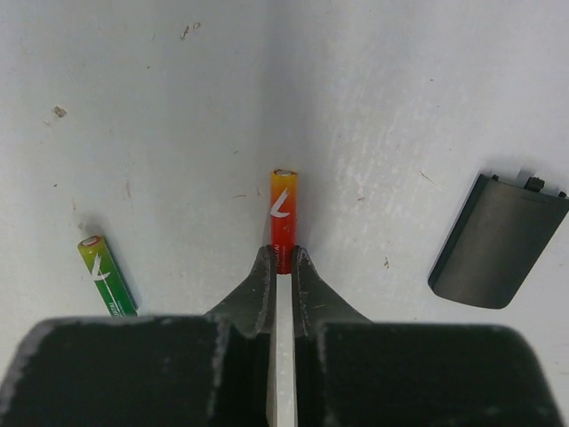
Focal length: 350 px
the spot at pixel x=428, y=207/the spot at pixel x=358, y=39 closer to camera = spot at pixel x=358, y=39
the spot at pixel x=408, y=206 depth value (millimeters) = 141
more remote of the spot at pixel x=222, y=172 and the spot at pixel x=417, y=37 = spot at pixel x=222, y=172
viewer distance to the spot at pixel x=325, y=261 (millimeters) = 152
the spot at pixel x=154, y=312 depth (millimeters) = 166
